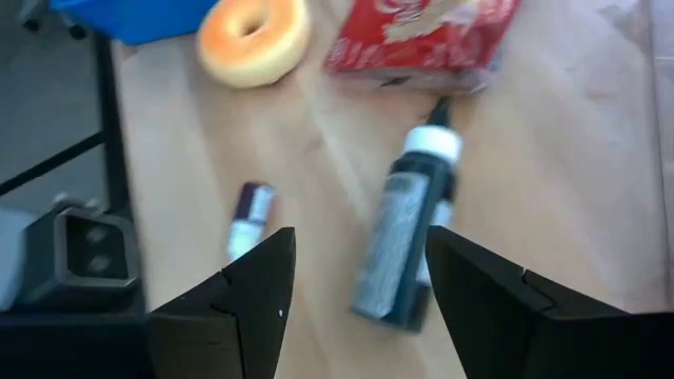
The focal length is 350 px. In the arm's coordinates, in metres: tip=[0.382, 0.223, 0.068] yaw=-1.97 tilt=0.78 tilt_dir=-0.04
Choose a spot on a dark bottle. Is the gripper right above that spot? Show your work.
Dark bottle: at (405, 247)
Going straight down, the gripper lands at: (392, 266)
Offset right in the picture ≈ 0.005 m
Offset up in the picture ≈ 0.008 m
Picture right, in the arm's axes = (cos(yaw), sin(yaw)) = (cos(-1.97), sin(-1.97)) = (-0.389, -0.921)
Picture up, in the arm's axes = (-sin(yaw), cos(yaw)) = (0.921, -0.389)
Move = offset right × picture right + offset up × picture up = 0.005 × (-0.389, -0.921) + 0.008 × (0.921, -0.389) = (0.005, -0.008) m
Goal = tip + move = (0.382, 0.223) + (0.005, -0.008) = (0.387, 0.215) m
Length of the move = √(0.005² + (-0.008)²) = 0.009 m
Lined up (within 0.02 m)? 0.009 < 0.02, so yes
